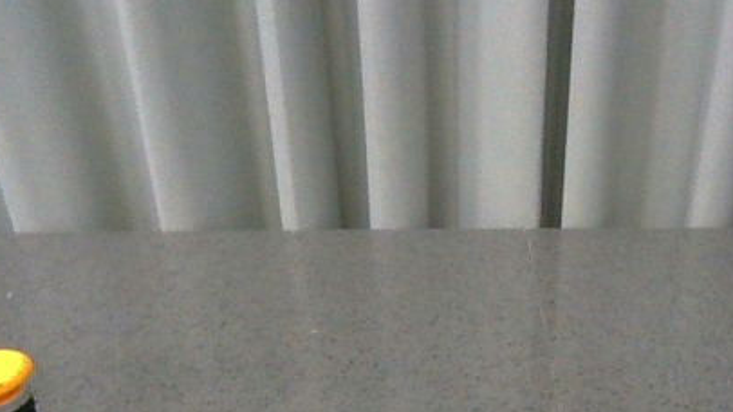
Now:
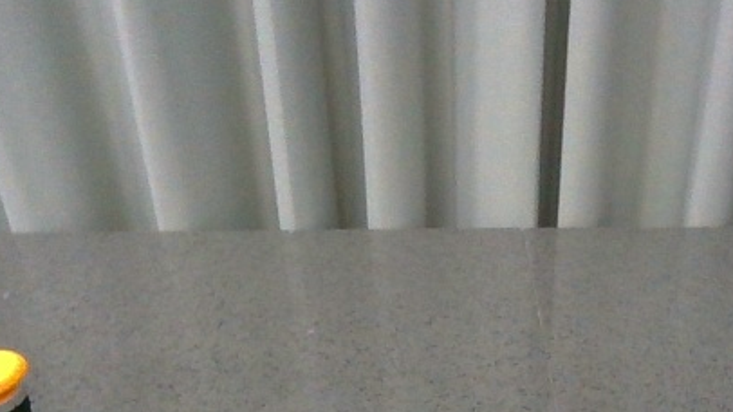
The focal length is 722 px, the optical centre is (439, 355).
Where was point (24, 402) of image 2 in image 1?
[28, 401]
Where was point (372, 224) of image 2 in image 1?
[375, 225]
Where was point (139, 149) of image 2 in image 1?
[142, 148]
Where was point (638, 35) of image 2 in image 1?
[641, 36]
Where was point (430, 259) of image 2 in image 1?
[433, 259]
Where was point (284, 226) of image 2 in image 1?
[287, 226]
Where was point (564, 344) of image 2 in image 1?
[566, 345]
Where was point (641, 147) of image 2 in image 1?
[644, 148]
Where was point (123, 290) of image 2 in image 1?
[126, 289]
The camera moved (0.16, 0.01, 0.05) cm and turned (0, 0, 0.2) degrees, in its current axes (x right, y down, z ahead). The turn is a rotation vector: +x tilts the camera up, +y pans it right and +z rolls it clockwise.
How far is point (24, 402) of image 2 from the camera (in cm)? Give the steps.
Match in image 1: (28, 401)
Lens distortion: small
Corrected for the turn = (28, 401) rotated by (0, 0, -0.2) degrees = (28, 402)
Shift in x = 28 − 24 = 4 px, too small to triangulate
Depth ≈ 30.7 cm
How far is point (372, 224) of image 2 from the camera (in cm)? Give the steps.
Match in image 1: (375, 225)
Lens distortion: small
Corrected for the turn = (375, 225) rotated by (0, 0, -0.2) degrees = (375, 225)
Shift in x = 375 − 372 = 3 px, too small to triangulate
Depth ≈ 67.4 cm
